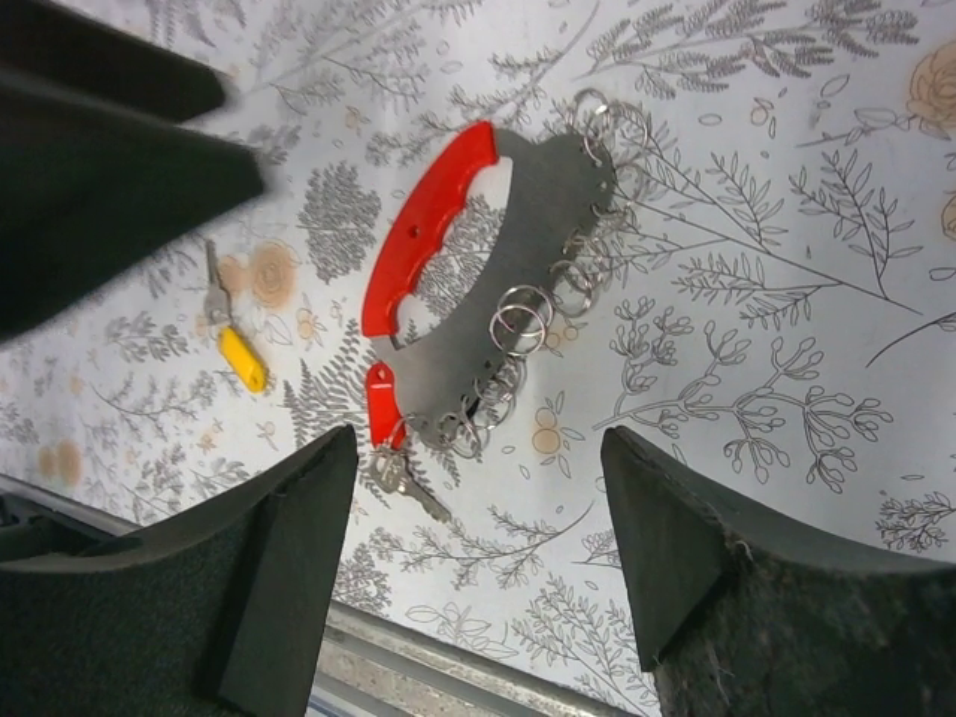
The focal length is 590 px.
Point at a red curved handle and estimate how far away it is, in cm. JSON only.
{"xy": [416, 235], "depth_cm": 28.2}
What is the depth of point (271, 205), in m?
0.34
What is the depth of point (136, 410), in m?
0.42
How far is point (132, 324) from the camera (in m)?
0.42
